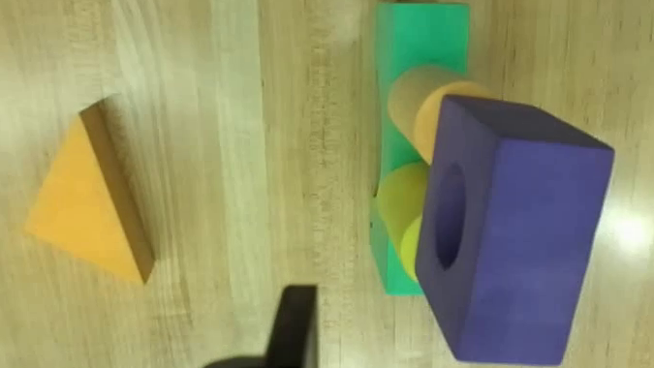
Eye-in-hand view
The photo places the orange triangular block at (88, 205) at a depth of 403 mm.
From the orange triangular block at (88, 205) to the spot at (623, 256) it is 343 mm.
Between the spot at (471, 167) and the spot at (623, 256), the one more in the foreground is the spot at (471, 167).
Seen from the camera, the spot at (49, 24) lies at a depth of 416 mm.
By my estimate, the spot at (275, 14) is 420 mm from the camera.
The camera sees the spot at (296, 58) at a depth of 427 mm.
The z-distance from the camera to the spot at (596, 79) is 439 mm.
